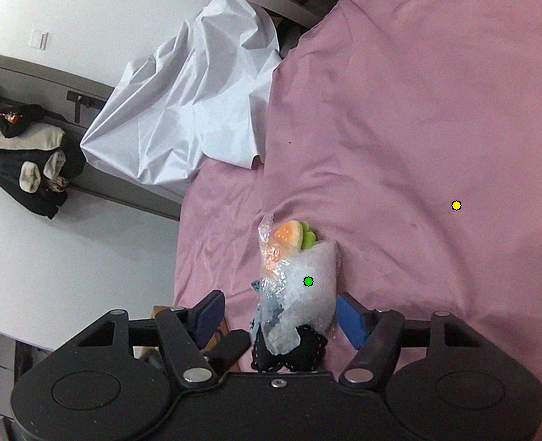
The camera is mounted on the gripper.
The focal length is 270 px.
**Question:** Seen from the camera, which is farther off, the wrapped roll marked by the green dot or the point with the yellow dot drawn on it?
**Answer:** Between the point with the yellow dot drawn on it and the wrapped roll marked by the green dot, the one that lies farther from the camera is the wrapped roll marked by the green dot.

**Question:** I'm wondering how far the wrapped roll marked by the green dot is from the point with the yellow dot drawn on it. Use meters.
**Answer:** A string stretched from the point with the yellow dot drawn on it to the wrapped roll marked by the green dot would measure 0.100 metres.

